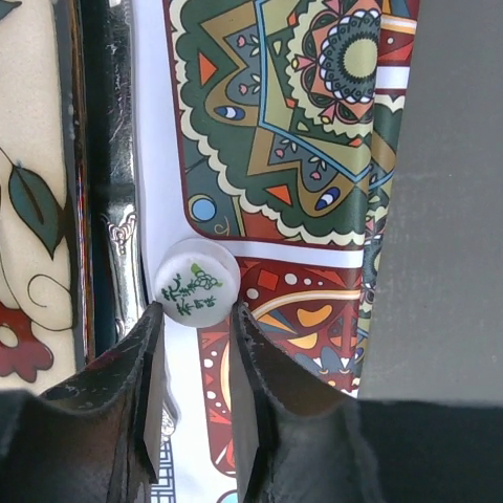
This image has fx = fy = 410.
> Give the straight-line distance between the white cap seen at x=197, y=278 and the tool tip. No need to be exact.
2cm
